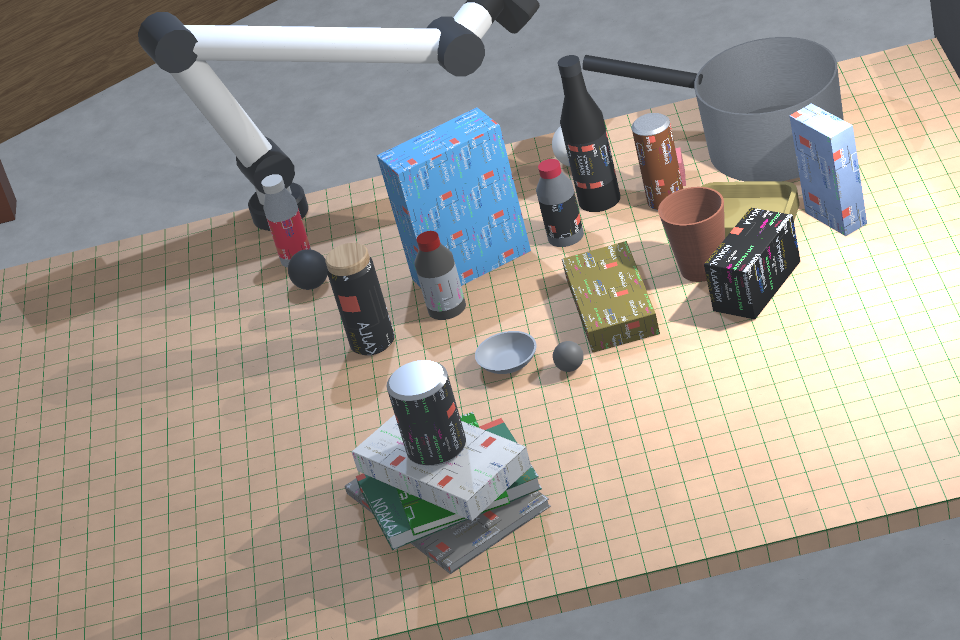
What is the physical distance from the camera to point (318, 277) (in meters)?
3.37

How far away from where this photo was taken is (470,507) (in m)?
2.85

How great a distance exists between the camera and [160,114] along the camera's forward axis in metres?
5.59

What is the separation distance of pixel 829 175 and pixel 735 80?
344 millimetres

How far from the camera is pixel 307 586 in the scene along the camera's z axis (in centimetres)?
290.1

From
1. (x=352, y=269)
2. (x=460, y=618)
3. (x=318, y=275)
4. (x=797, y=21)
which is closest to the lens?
(x=460, y=618)

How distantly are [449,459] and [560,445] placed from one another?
17.5 cm

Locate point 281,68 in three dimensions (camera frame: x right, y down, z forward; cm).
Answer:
(-46.2, -58.5, 564.2)

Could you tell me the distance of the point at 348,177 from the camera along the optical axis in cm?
519.6

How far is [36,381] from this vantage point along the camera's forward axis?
3368mm

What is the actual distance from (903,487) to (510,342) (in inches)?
23.90

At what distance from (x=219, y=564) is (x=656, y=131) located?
85.0cm

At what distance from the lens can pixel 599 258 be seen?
127.99 inches

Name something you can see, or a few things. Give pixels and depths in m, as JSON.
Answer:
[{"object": "bottle", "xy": [586, 141], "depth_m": 3.334}]

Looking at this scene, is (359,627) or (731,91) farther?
(731,91)

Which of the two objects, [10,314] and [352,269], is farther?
[10,314]

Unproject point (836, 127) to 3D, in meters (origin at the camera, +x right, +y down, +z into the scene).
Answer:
(0.463, -0.250, 3.154)

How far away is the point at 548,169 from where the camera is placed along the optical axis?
3.29 meters
